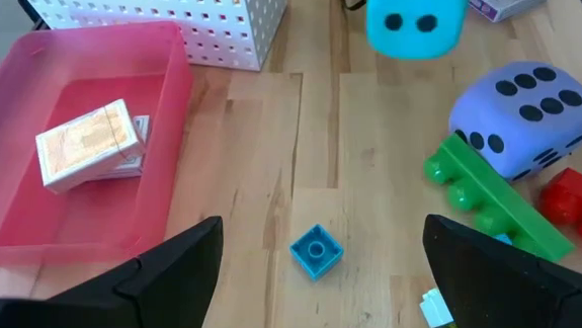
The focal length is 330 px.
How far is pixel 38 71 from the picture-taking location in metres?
0.389

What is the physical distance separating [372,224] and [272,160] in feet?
0.387

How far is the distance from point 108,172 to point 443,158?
322 mm

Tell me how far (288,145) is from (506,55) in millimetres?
288

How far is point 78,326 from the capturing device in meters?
0.045

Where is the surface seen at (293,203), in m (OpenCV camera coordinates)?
(0.002, 0.038, 0.312)

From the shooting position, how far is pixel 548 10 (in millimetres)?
425

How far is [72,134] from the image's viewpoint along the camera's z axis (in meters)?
0.324

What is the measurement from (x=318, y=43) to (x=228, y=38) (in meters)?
0.120

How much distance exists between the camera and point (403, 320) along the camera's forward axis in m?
0.252

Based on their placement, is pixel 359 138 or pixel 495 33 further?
pixel 495 33

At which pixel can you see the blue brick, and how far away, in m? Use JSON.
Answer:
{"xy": [318, 251], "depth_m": 0.272}

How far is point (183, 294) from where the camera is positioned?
0.251 ft

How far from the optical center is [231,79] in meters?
0.403

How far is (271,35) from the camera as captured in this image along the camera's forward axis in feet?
1.398

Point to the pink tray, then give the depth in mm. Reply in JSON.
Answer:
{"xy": [161, 106], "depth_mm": 299}

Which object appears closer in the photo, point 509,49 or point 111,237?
point 111,237

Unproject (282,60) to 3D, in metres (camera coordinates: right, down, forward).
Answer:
(-0.010, -0.130, 0.414)

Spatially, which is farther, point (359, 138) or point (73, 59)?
point (73, 59)
